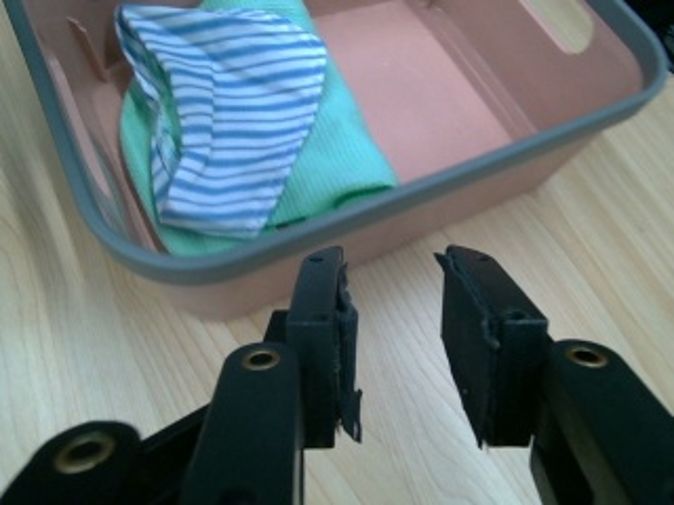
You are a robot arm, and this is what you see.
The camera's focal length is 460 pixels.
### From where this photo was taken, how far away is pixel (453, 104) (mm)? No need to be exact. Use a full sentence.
Seen from the camera, pixel (453, 104) lies at a depth of 301 millimeters.

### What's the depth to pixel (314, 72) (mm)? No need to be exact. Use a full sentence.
The range from the camera to pixel (314, 72) is 249 millimeters.

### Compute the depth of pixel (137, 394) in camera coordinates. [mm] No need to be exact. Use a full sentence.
Pixel (137, 394) is at a depth of 209 millimeters.

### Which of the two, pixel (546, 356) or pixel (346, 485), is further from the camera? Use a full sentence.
Out of pixel (546, 356) and pixel (346, 485), the one further from the camera is pixel (346, 485).

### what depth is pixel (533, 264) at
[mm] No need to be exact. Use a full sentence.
Measured from the camera, pixel (533, 264) is 264 millimeters away.

